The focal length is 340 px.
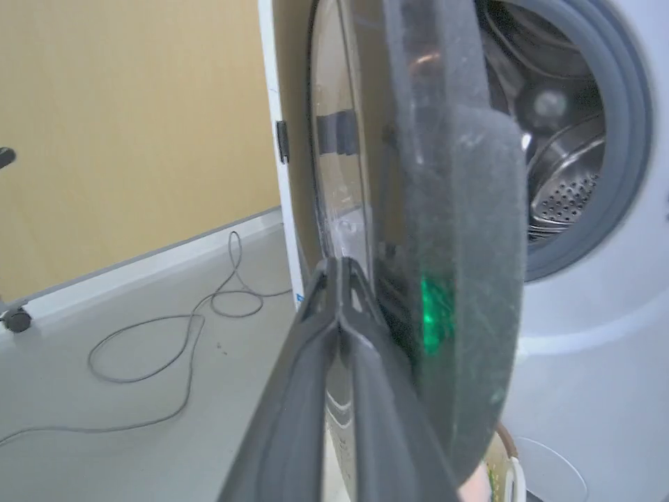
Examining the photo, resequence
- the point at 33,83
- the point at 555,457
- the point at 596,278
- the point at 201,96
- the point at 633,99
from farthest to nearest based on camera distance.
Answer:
1. the point at 201,96
2. the point at 33,83
3. the point at 555,457
4. the point at 596,278
5. the point at 633,99

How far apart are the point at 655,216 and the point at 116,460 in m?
0.799

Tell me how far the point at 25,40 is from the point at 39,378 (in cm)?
72.8

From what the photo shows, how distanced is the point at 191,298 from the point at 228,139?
53.8 cm

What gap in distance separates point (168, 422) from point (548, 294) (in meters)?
0.656

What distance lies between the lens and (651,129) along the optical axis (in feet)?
0.838

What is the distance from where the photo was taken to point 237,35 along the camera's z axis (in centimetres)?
102.2

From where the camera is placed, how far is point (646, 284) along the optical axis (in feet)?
0.947

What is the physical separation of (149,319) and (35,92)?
58.4 cm

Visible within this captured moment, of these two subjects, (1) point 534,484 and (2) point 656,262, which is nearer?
(2) point 656,262

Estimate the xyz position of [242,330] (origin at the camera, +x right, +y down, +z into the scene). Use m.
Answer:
(-0.222, 0.192, 0.829)

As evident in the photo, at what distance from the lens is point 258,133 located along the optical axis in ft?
3.972

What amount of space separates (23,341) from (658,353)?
1197 mm

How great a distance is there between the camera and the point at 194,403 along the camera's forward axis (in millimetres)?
661

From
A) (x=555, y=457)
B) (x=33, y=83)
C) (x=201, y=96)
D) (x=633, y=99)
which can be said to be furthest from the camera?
(x=201, y=96)

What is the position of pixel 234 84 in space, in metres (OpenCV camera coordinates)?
(-0.318, -0.529, 1.075)

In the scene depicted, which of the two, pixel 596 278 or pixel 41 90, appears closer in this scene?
pixel 596 278

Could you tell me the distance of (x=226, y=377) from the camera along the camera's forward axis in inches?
28.07

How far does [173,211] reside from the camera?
1091mm

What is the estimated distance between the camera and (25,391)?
2.267ft

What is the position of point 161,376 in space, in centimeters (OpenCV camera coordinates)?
(-36.7, 26.7, 71.8)

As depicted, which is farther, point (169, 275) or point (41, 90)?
point (169, 275)

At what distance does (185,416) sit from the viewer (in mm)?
638
